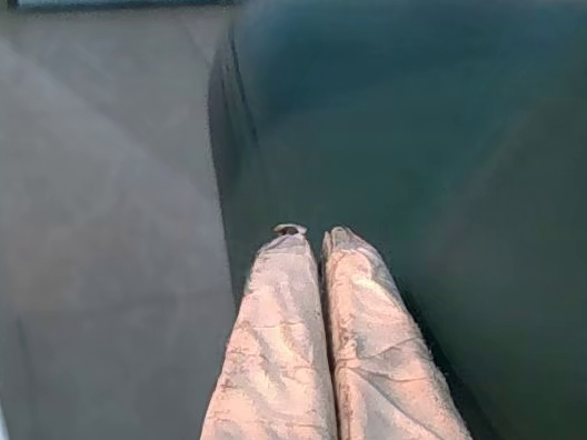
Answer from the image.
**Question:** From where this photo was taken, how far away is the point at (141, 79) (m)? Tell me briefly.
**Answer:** The depth is 1.70 m.

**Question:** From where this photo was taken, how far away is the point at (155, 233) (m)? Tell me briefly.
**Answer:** The depth is 1.24 m.

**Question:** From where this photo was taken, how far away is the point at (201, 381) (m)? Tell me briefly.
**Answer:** The depth is 0.99 m.

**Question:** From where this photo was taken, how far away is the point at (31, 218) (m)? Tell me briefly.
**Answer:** The depth is 1.23 m.

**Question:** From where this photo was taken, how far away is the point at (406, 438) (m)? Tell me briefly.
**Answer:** The depth is 0.09 m.

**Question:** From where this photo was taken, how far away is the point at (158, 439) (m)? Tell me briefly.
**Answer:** The depth is 0.90 m.

